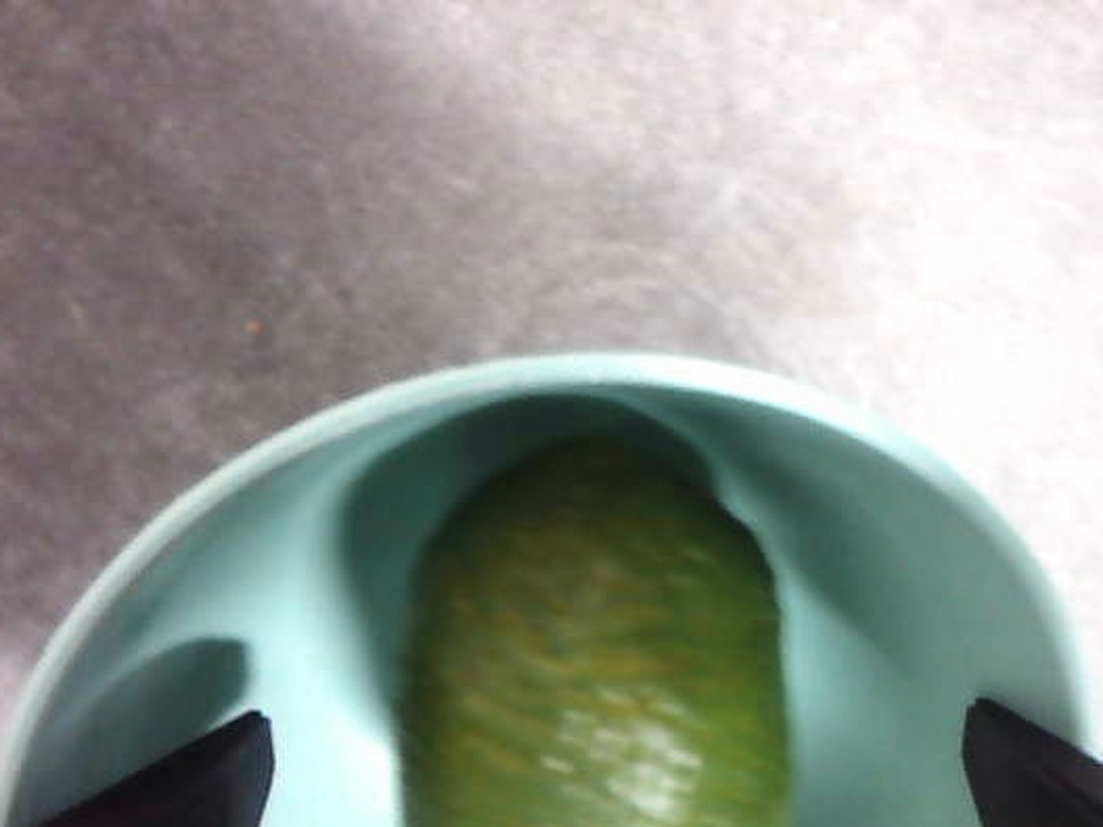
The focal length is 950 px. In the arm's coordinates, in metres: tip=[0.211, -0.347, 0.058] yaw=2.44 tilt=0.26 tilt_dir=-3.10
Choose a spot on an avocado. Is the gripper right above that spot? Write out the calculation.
Avocado: pixel (597, 710)
Going straight down, the gripper lands at: (630, 732)
Gap right in the picture ≈ -0.006 m
Gap up in the picture ≈ 0.008 m
Picture right, in the arm's axes = (cos(yaw), sin(yaw)) = (cos(2.44), sin(2.44)) = (-0.764, 0.645)
Picture up, in the arm's axes = (-sin(yaw), cos(yaw)) = (-0.645, -0.764)
Move = gap right × picture right + gap up × picture up = -0.006 × (-0.764, 0.645) + 0.008 × (-0.645, -0.764) = (-0.001, -0.010) m
Target = tip + move = (0.211, -0.347) + (-0.001, -0.010) = (0.210, -0.357) m
Length of the move = √((-0.001)² + (-0.010)²) = 0.010 m
Lined up (within 0.02 m)? 0.010 < 0.02, so yes
